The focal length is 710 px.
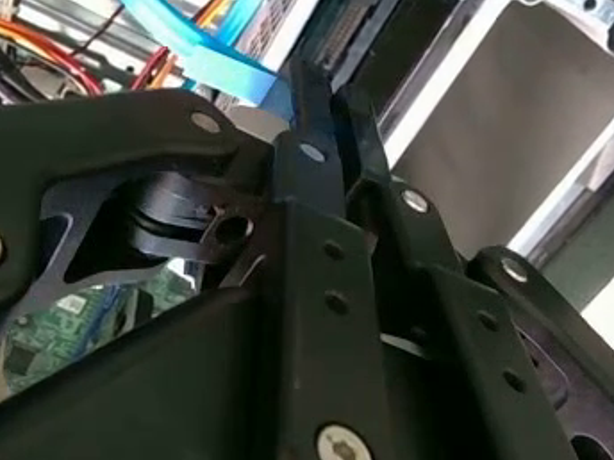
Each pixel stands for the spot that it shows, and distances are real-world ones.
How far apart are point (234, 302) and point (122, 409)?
2.4 centimetres

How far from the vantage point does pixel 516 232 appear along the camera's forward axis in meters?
0.202

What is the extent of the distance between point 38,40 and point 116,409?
0.189 m

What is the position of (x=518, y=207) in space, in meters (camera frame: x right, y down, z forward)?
(0.063, -0.007, 0.216)

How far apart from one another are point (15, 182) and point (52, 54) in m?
0.166

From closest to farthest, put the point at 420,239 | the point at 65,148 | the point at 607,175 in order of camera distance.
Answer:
the point at 65,148, the point at 420,239, the point at 607,175

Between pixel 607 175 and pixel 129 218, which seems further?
pixel 607 175

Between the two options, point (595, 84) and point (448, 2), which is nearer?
point (448, 2)

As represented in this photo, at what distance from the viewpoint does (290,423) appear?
6.7 centimetres

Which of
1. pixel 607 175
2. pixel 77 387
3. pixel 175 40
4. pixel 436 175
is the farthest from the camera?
pixel 436 175

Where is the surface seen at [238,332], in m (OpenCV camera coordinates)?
(-0.008, 0.012, 0.085)

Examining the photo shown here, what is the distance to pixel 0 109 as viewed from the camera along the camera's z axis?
0.091 meters

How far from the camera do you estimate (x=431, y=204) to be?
5.06 inches

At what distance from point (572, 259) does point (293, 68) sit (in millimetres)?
89

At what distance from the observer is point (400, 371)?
93 millimetres

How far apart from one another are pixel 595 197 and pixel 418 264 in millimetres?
91

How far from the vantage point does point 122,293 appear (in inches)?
14.42

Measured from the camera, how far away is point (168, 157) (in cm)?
10.4

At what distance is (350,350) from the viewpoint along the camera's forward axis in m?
0.080

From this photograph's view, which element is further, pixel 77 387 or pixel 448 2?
pixel 448 2

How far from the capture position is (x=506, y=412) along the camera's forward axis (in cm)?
8.0

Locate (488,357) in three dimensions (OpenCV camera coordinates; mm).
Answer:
(22, 15, 88)

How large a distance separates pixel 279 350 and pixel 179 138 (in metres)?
0.044
